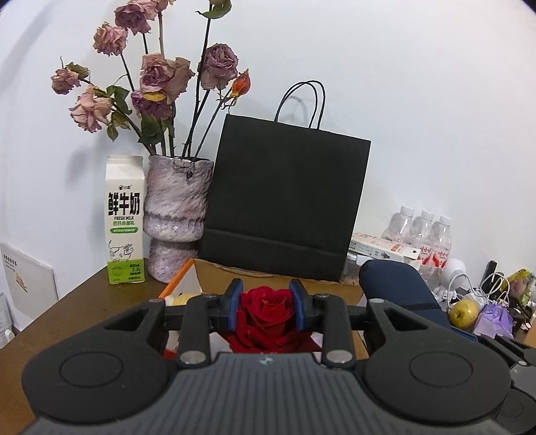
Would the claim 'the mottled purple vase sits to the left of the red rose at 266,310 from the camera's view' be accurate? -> yes
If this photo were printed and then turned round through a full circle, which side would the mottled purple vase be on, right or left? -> left
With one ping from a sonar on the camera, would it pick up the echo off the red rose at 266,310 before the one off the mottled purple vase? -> yes
